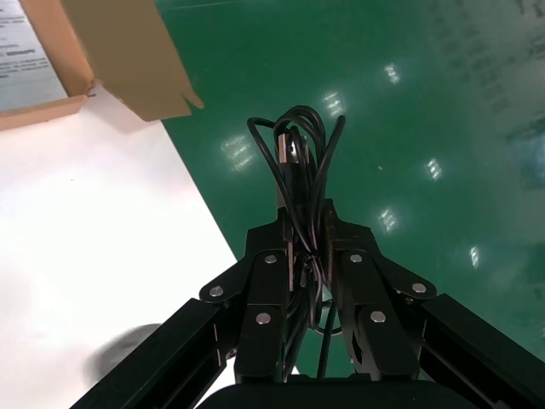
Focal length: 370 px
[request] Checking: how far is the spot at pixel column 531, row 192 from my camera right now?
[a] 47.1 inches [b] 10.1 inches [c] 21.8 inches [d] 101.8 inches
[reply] d
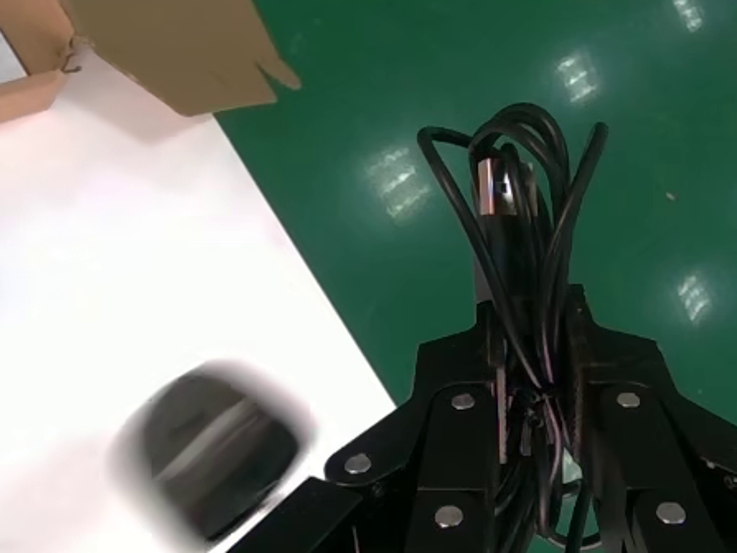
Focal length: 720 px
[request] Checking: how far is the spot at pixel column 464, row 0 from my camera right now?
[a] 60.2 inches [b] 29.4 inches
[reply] a
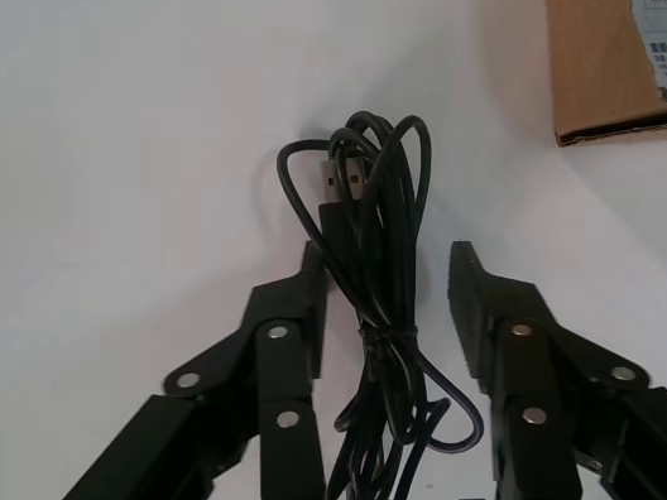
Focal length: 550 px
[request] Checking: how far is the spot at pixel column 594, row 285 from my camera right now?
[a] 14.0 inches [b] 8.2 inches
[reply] b
